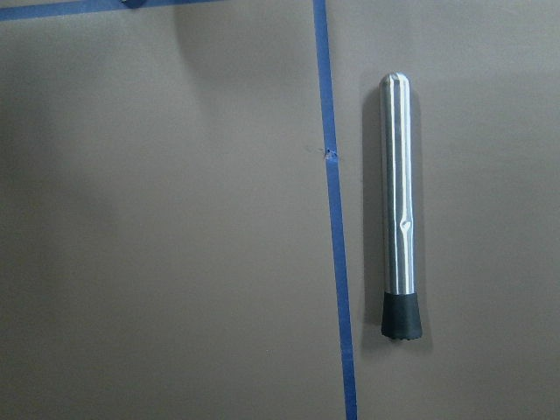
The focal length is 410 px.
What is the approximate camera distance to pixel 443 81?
33.1cm

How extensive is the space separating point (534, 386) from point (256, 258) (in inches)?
10.36

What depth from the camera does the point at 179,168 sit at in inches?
13.01

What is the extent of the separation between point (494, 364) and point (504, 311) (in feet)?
0.154

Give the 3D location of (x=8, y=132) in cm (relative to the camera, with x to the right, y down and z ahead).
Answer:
(-21.8, -6.4, 32.5)

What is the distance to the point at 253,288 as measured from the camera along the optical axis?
0.338 metres

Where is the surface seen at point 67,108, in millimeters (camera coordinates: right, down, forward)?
(-170, -83, 325)

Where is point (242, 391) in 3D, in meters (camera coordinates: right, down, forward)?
(-0.032, 0.151, 0.343)

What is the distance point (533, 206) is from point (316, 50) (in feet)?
0.727

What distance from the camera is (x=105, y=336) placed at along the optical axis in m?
0.338

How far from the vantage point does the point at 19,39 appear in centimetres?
32.1

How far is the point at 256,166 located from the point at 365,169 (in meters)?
0.089

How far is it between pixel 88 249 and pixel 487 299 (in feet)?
1.097

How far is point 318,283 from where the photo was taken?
0.339m

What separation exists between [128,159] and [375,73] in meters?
0.212

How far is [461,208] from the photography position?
0.338m

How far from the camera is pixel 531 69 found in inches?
13.04

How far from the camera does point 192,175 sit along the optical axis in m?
0.331
